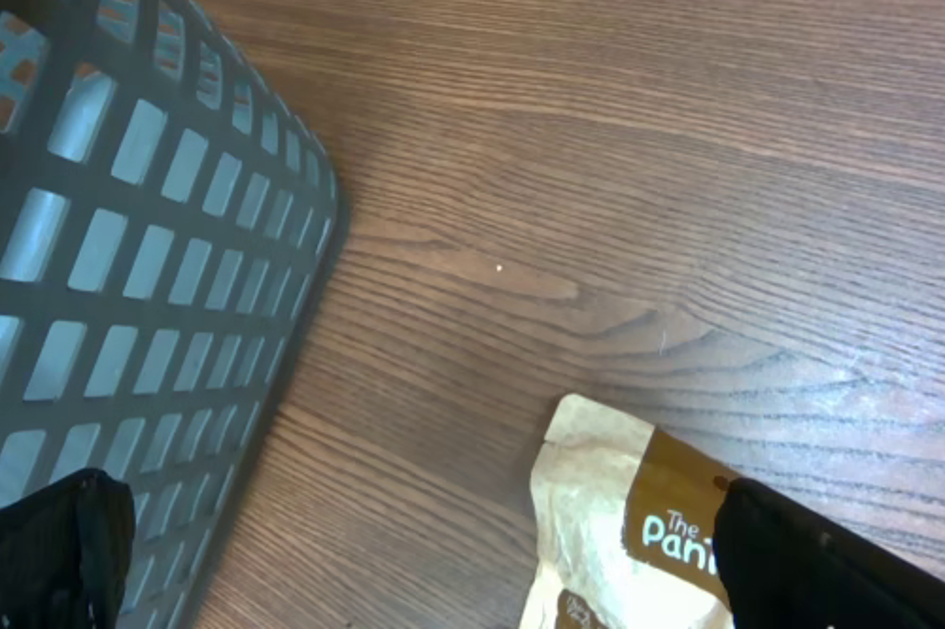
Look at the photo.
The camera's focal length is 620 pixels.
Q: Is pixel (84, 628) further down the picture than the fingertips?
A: yes
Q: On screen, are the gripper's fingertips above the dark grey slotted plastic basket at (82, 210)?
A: no
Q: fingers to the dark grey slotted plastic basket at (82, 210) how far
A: approx 13.7 centimetres
